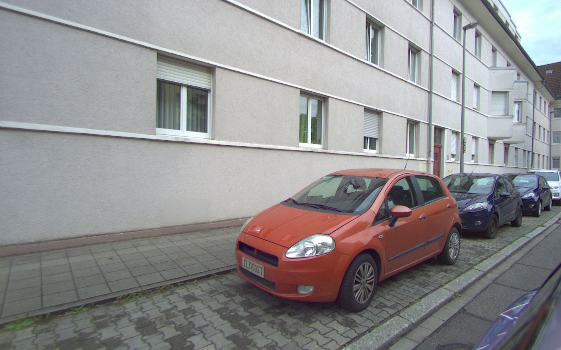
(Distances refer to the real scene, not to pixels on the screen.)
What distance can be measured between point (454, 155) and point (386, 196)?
580 inches

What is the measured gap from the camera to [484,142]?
17982mm

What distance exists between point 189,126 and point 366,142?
6391mm

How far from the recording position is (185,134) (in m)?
5.95

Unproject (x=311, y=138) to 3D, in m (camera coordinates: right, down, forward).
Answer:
(1.08, -0.98, 8.97)

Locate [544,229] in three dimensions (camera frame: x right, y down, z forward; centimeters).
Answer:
(706, 146, 765)

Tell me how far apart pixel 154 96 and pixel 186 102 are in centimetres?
67

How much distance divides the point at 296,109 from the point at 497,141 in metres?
18.9

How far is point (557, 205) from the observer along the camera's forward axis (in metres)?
13.2

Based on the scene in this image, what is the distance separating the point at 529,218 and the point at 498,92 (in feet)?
42.0

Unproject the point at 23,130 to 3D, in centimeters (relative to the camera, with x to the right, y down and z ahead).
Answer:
(-366, -57, 420)

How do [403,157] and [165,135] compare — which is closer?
[165,135]

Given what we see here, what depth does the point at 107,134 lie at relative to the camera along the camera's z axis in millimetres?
4865

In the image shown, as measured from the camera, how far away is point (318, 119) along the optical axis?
8.95 meters

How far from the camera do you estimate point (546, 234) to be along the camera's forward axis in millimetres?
7303

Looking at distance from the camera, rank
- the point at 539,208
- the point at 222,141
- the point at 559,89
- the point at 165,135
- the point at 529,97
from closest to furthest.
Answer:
1. the point at 165,135
2. the point at 222,141
3. the point at 539,208
4. the point at 529,97
5. the point at 559,89

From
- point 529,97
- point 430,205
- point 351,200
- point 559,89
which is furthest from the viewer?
point 559,89

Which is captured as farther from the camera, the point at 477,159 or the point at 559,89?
the point at 559,89

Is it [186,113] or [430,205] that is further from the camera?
[186,113]

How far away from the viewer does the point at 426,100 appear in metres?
12.7

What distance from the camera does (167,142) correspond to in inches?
218

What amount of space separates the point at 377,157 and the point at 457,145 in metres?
8.01

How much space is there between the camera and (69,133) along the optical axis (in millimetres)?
4533
